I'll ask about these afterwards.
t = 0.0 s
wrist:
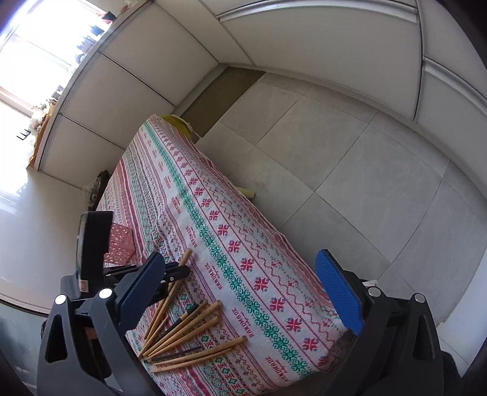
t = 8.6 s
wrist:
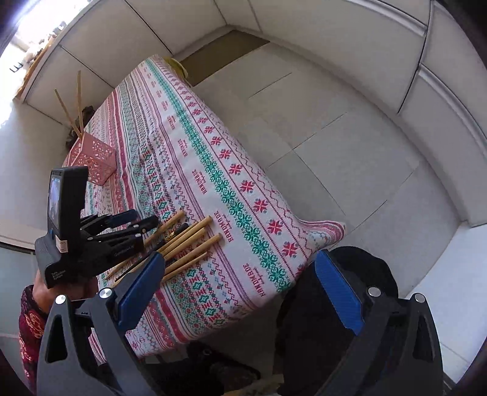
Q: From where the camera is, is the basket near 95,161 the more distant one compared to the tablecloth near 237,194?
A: Yes.
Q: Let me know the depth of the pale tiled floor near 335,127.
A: 51 cm or so.
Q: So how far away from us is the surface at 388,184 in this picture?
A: It's roughly 42 cm from the lens.
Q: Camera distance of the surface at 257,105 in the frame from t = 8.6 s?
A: Somewhere near 62 cm.
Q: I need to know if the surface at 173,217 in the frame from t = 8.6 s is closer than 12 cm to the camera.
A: No.
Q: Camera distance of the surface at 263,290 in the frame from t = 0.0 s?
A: I'd say 18 cm.
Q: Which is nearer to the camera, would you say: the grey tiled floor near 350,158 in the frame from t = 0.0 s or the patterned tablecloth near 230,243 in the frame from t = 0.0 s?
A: The nearer one is the patterned tablecloth.
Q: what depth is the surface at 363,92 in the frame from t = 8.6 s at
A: The camera is 45 cm from the surface at 363,92 in the frame from t = 8.6 s.
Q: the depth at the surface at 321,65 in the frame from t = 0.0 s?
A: Roughly 43 cm.
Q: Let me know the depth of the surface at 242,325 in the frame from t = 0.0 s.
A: About 18 cm from the camera.
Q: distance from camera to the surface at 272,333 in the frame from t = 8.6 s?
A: The depth is 46 cm.
